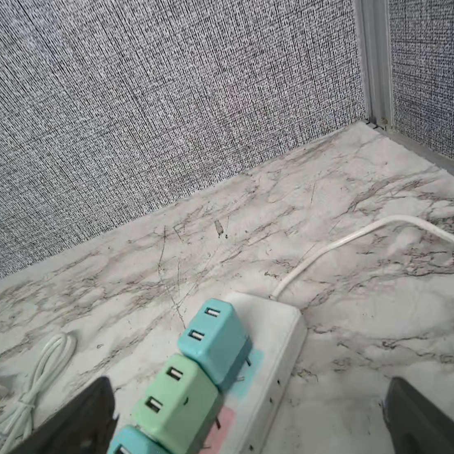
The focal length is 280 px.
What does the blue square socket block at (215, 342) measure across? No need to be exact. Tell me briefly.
2 inches, roughly.
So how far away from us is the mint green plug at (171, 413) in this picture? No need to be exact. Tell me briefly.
About 6 inches.
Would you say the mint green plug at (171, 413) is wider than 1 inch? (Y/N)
Y
